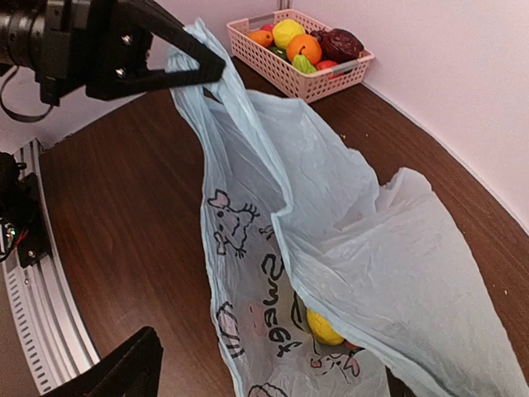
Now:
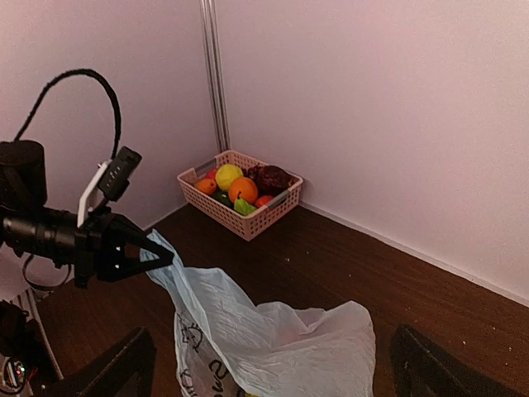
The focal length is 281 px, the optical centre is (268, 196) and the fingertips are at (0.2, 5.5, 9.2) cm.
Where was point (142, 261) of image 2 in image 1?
[168, 72]
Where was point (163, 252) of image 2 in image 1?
[207, 57]
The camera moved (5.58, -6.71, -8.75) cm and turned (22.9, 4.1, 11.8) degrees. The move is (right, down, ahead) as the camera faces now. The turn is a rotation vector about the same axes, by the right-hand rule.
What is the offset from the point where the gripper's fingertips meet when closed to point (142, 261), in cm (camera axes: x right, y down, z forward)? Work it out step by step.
Same point in image 1: (168, 72)
Lens distortion: too large to triangulate
Estimated depth ≈ 28.6 cm
Right of the camera ≈ -14.1 cm
Down from the camera ≈ 7.2 cm
Offset = (right, down, depth) - fingertips = (-14.1, 7.2, 28.6) - (0.2, 5.5, 9.2) = (-14.3, 1.7, 19.4) cm
Between the fingers? no
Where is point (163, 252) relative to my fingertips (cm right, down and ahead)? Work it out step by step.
Same point in image 1: (207, 57)
Lens distortion: too large to triangulate
Estimated depth ≈ 29.1 cm
Right of the camera ≈ -11.6 cm
Down from the camera ≈ 6.2 cm
Offset = (right, down, depth) - fingertips = (-11.6, 6.2, 29.1) - (0.2, 5.5, 9.2) = (-11.8, 0.7, 19.9) cm
Between the fingers? no
